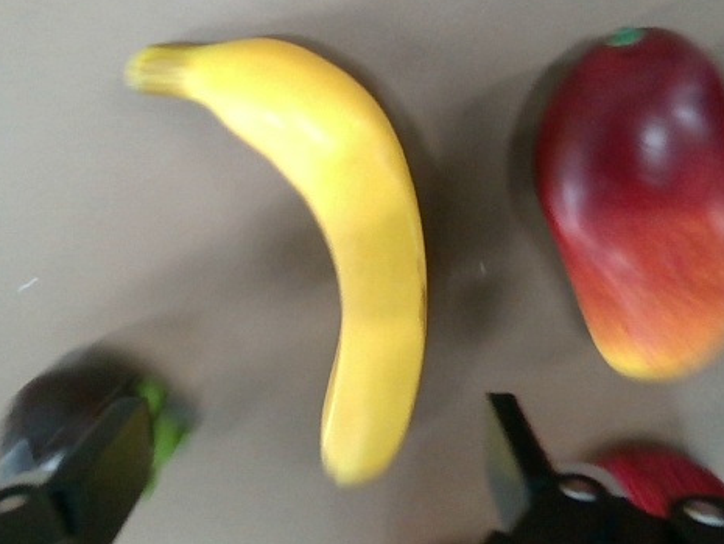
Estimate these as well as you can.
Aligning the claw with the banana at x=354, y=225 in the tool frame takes 0.9 cm right and 4.6 cm up.
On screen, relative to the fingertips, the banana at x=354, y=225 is higher.
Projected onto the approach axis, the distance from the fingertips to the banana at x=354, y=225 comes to 3.8 cm.
